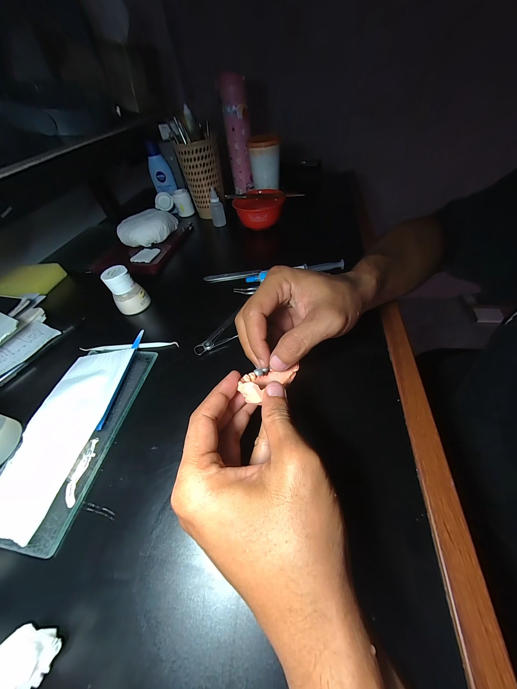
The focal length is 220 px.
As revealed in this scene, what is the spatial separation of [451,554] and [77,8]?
90.8 centimetres

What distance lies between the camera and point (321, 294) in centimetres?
18.1

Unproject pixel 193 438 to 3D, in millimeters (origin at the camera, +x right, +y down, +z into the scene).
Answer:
(-40, 57, 136)

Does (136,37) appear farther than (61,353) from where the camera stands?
Yes

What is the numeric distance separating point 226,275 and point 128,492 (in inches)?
12.74

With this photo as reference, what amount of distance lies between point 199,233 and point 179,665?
0.61 m

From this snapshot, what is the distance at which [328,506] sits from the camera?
10.8 cm

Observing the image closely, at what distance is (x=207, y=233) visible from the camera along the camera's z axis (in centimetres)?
53.4

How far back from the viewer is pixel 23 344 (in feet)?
1.03

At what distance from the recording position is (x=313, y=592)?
3.54 inches

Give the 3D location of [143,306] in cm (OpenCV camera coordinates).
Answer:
(-18.5, -6.0, 35.7)

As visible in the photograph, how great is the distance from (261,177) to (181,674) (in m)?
0.69

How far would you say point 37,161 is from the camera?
0.30m

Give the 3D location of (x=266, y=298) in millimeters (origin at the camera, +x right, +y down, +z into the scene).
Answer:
(6, -38, 184)

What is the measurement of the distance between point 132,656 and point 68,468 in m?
0.15

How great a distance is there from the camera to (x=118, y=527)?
185 millimetres

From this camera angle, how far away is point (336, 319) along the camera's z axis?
167mm

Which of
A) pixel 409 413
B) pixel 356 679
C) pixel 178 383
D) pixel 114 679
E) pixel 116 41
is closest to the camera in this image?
pixel 356 679

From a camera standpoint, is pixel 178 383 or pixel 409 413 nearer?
pixel 409 413

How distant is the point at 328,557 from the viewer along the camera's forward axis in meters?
0.10

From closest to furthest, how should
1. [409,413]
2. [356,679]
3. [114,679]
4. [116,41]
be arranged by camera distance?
1. [356,679]
2. [114,679]
3. [409,413]
4. [116,41]

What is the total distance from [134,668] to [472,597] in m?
0.22
